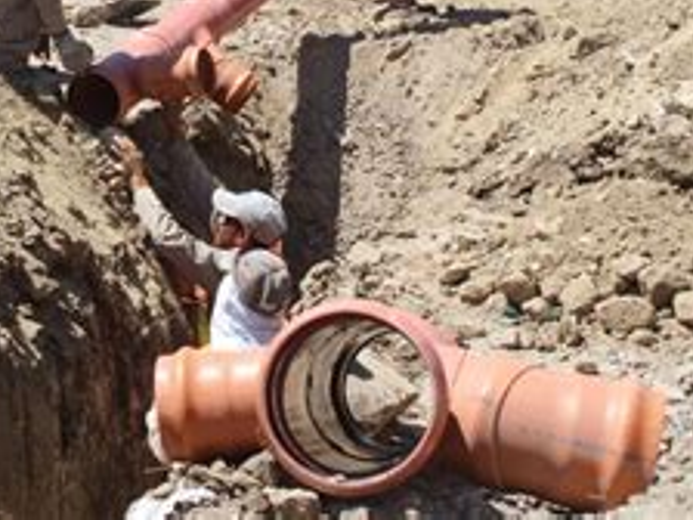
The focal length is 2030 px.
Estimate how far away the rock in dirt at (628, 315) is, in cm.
729.7
